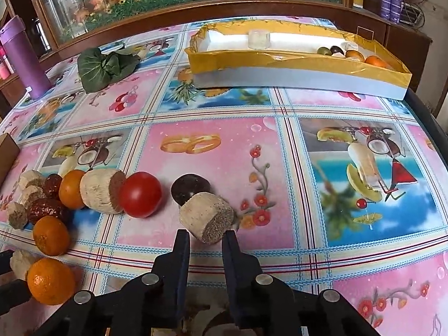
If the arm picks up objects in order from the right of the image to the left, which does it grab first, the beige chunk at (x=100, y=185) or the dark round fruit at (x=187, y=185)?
the dark round fruit
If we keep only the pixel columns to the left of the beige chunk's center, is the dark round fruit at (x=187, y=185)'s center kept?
no
